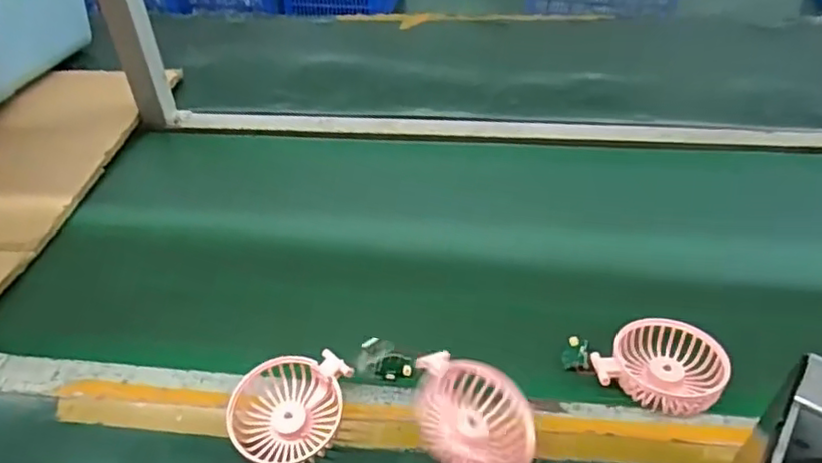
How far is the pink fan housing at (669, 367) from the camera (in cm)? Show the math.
Opposite edges: (591, 363), (731, 364)
True size ≈ 11.8 cm
Size in the image = √((731 − 591)² + (364 − 363)²) = 140 px
Focal length ≈ 620 px
Depth = focal length × true size ÷ size in the image = 620 × 11.8 ÷ 140 = 52.3 cm
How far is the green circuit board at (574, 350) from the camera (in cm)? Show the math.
Opposite edges: (576, 335), (576, 371)
True size ≈ 3.3 cm
Size in the image = 371 − 335 = 36 px
Depth = focal length × true size ÷ size in the image = 620 × 3.3 ÷ 36 = 56.8 cm
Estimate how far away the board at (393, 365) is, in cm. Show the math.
Opposite edges: (373, 367), (414, 367)
True size ≈ 3.6 cm
Size in the image = 414 − 373 = 41 px
Depth = focal length × true size ÷ size in the image = 620 × 3.6 ÷ 41 = 54.4 cm
